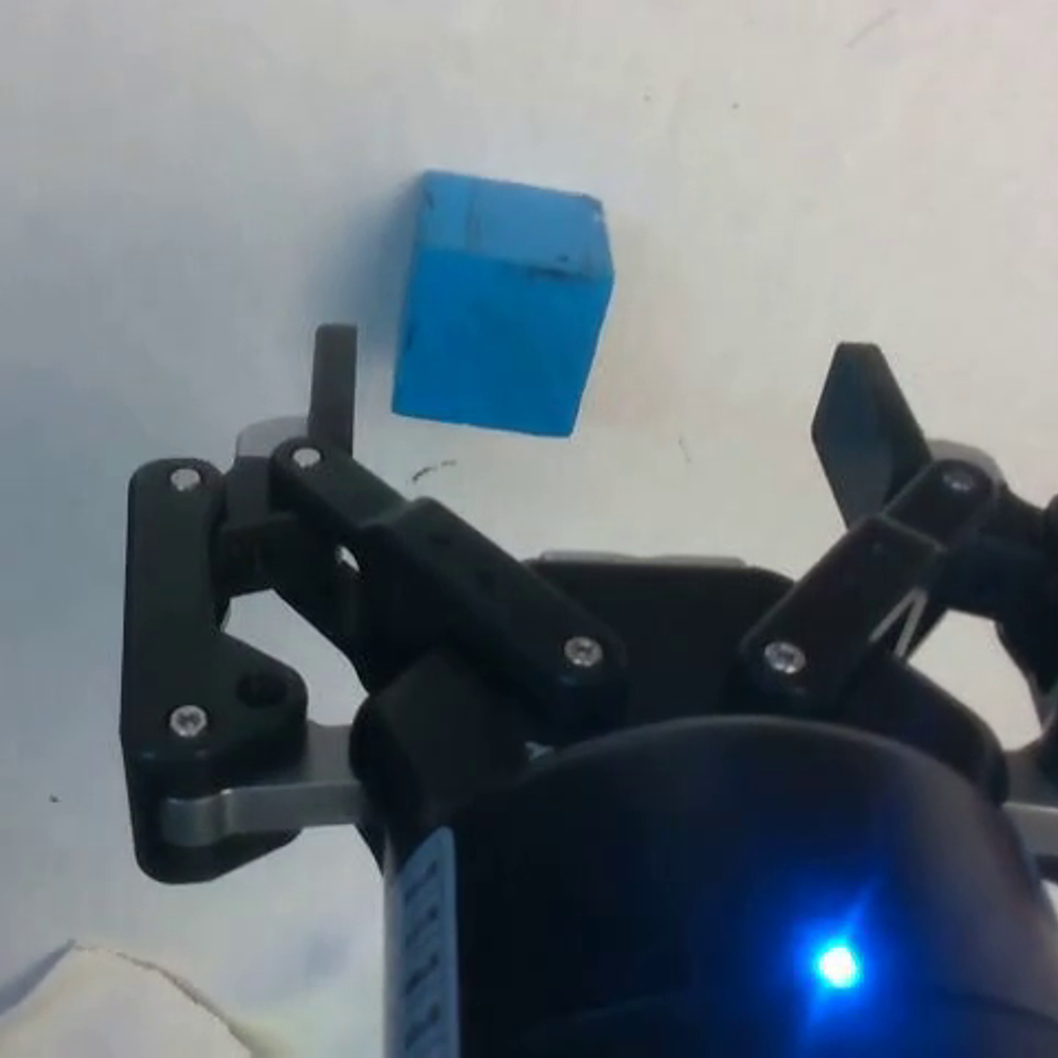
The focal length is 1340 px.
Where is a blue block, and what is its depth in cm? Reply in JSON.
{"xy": [510, 274], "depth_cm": 32.9}
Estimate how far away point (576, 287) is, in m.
0.329
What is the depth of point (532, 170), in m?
0.365
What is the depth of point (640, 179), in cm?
36.4
